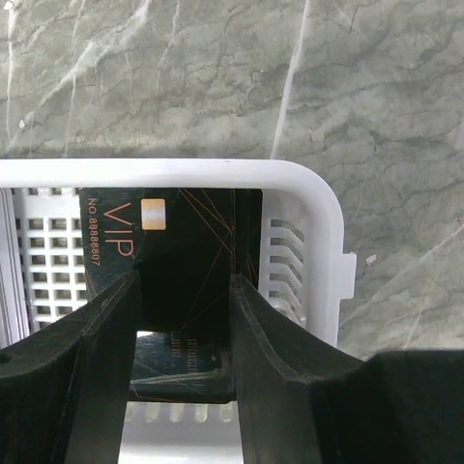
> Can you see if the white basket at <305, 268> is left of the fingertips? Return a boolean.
False
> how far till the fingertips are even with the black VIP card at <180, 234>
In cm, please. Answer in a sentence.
Projected onto the approach axis, the distance from the fingertips to the black VIP card at <180, 234> comes to 0.7cm.
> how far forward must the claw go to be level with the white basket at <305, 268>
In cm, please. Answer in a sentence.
The forward distance from the fingertips along the gripper's pointing direction to the white basket at <305, 268> is 0.9cm.
